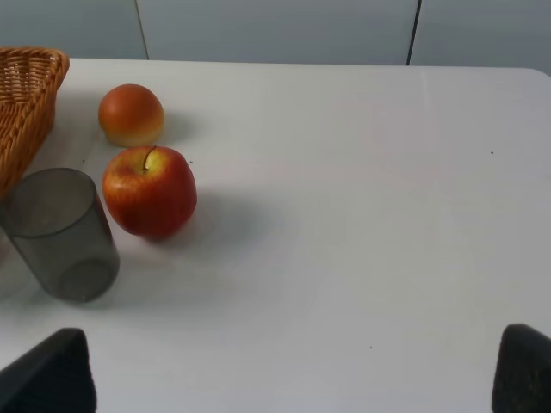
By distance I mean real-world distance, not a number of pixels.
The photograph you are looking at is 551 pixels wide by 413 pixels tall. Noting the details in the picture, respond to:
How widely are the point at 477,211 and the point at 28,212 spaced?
37.7 cm

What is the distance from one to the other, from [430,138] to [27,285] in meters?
0.415

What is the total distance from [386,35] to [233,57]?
9.12 inches

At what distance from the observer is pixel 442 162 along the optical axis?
529 mm

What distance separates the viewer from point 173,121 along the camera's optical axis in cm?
58.4

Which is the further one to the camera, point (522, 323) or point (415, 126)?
point (415, 126)

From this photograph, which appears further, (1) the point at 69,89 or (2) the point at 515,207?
(1) the point at 69,89

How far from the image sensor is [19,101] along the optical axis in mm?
584

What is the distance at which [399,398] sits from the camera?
364mm

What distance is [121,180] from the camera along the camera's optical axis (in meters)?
0.424

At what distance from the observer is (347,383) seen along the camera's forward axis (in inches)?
14.66

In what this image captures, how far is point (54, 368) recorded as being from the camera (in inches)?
3.77

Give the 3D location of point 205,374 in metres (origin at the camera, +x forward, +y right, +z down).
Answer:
(0.379, -0.050, 0.120)

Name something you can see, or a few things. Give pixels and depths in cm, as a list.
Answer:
- cup (62, 234): 35.4 cm

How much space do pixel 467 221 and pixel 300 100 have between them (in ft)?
0.788

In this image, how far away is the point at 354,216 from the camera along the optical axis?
1.580 ft

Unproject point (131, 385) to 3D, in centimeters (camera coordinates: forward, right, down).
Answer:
(37.4, -10.2, 12.6)

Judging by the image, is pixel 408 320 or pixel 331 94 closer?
pixel 408 320
